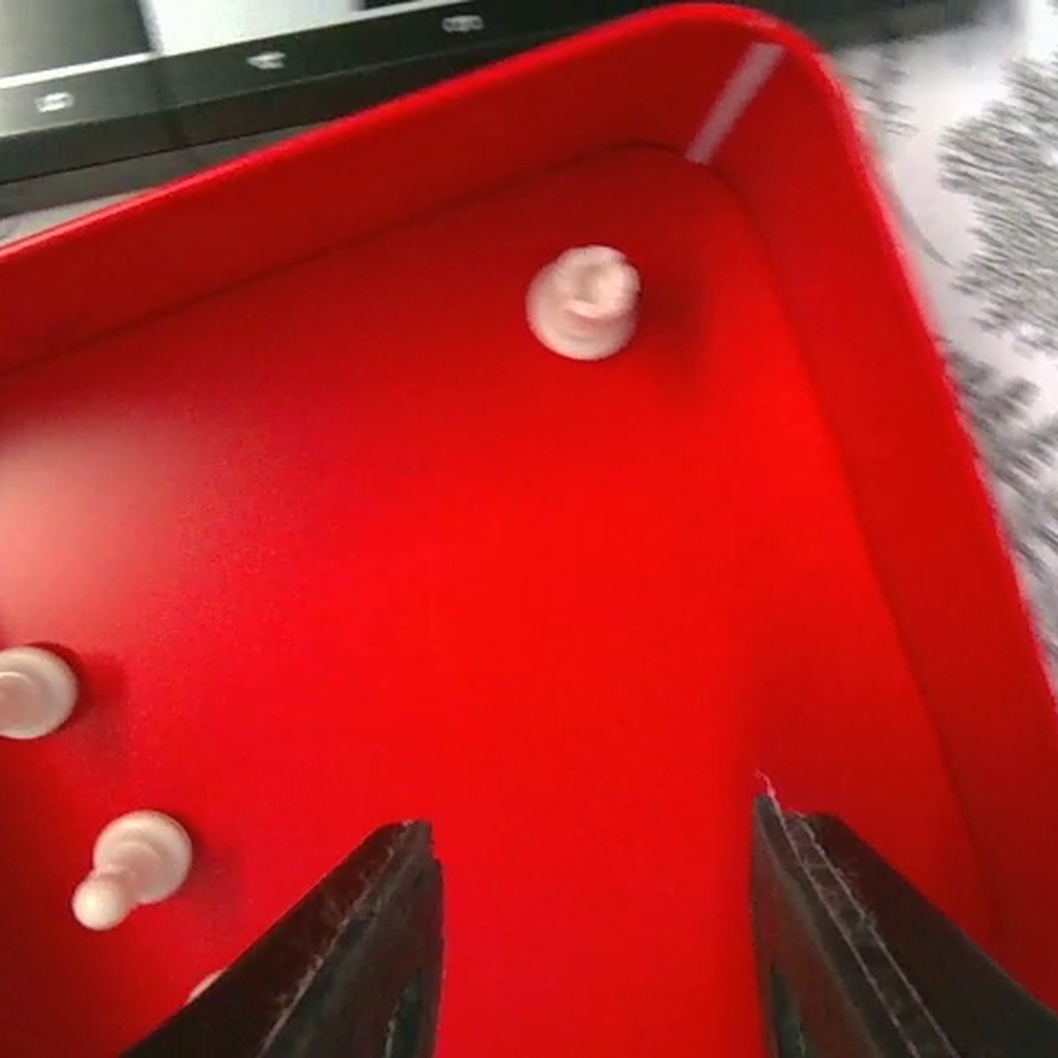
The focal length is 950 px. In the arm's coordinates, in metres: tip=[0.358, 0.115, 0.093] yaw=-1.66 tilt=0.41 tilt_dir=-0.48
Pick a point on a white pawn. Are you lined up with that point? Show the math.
White pawn: pixel (18, 695)
Going straight down, the gripper lands at: (550, 697)
Gap right in the image ≈ -0.089 m
Gap up in the image ≈ 0.006 m
Image right, in the arm's axes = (cos(yaw), sin(yaw)) = (cos(-1.66), sin(-1.66)) = (-0.089, -0.996)
Image up, in the arm's axes = (-sin(yaw), cos(yaw)) = (0.996, -0.089)
Move = gap right × image right + gap up × image up = -0.089 × (-0.089, -0.996) + 0.006 × (0.996, -0.089) = (0.014, 0.088) m
New position = tip + move = (0.358, 0.115) + (0.014, 0.088) = (0.372, 0.203) m
Distance to move = √(0.014² + 0.088²) = 0.089 m
Lined up (within 0.02 m)? 0.089 ≥ 0.02, so no
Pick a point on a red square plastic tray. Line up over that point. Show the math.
Red square plastic tray: pixel (499, 589)
Going straight down, the gripper lands at: (550, 697)
Gap right in the image ≈ -0.009 m
Gap up in the image ≈ 0.020 m
Image right, in the arm's axes = (cos(yaw), sin(yaw)) = (cos(-1.66), sin(-1.66)) = (-0.089, -0.996)
Image up, in the arm's axes = (-sin(yaw), cos(yaw)) = (0.996, -0.089)
Move = gap right × image right + gap up × image up = -0.009 × (-0.089, -0.996) + 0.020 × (0.996, -0.089) = (0.021, 0.007) m
New position = tip + move = (0.358, 0.115) + (0.021, 0.007) = (0.379, 0.122) m
Distance to move = √(0.021² + 0.007²) = 0.022 m
Already lined up (within 0.02 m)? 0.022 ≥ 0.02, so no
